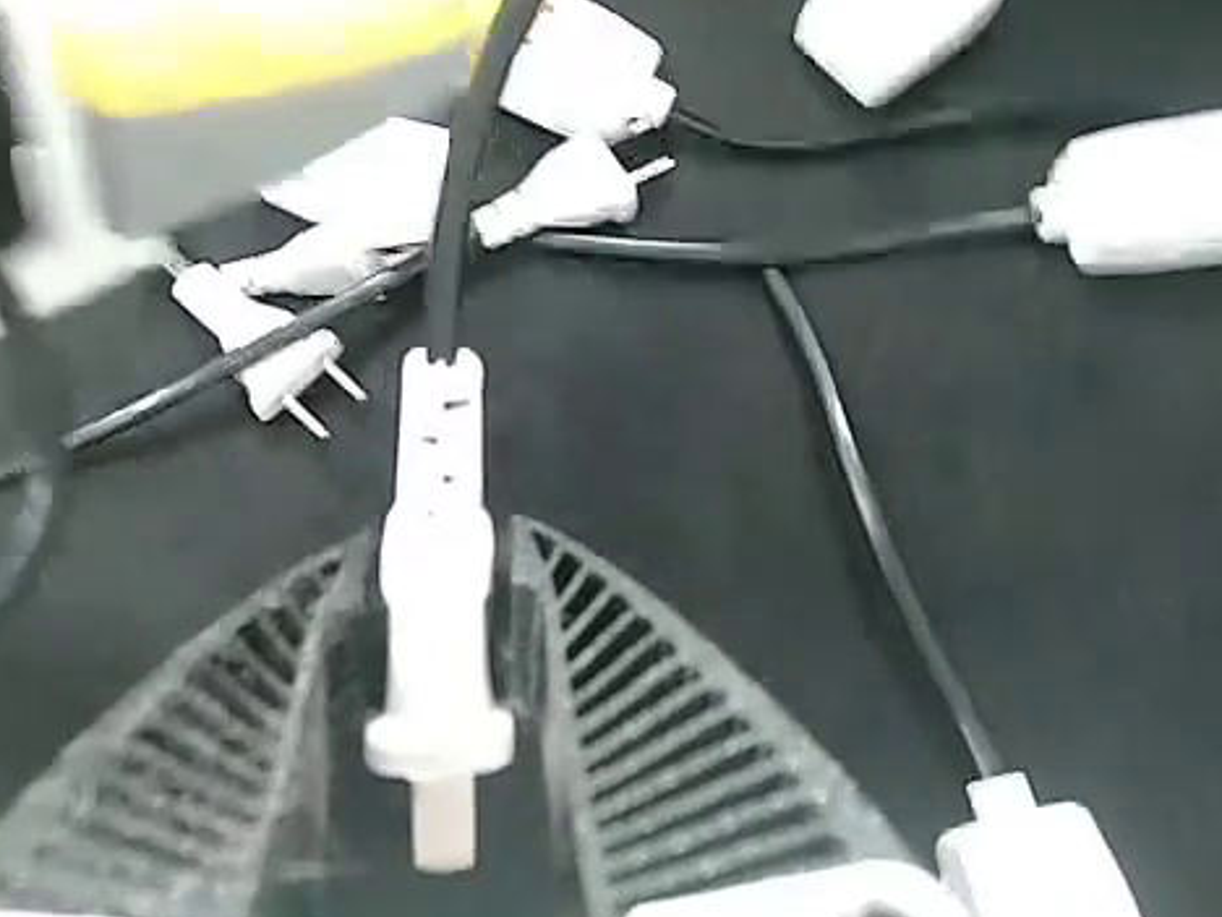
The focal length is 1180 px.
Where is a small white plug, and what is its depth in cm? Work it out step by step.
Pixel: (578, 186)
Endpoints: (492, 202), (671, 164)
Apparent size = √((671 − 492)² + (202 − 164)²) = 183 px
Actual size ≈ 4.7 cm
Distance from the camera = focal length × actual size ÷ apparent size = 1180 × 4.7 ÷ 183 = 30.3 cm
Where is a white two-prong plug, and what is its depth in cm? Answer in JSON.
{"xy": [212, 299], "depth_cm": 27.3}
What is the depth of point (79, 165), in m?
0.125
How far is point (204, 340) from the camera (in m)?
0.282
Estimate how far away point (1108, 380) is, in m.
0.281
